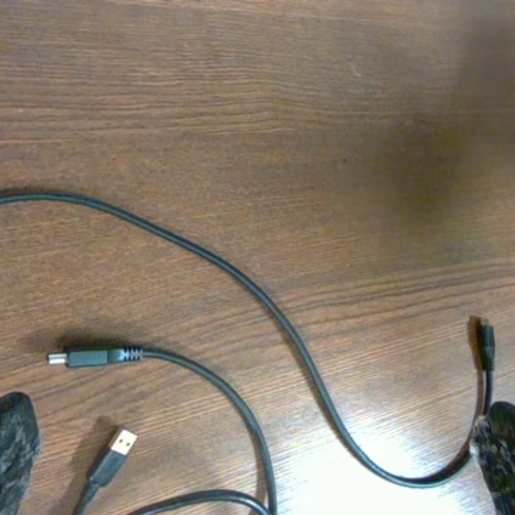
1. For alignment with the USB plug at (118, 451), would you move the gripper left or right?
Left.
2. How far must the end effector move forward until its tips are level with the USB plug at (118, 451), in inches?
4.5 inches.
